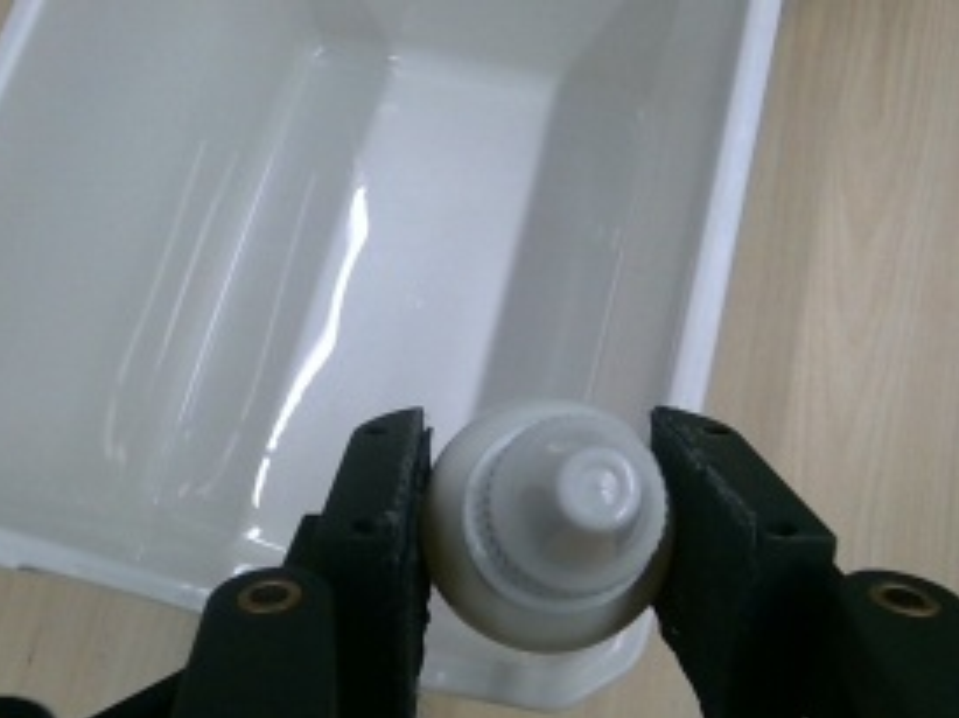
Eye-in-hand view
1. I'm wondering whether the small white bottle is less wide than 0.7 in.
No
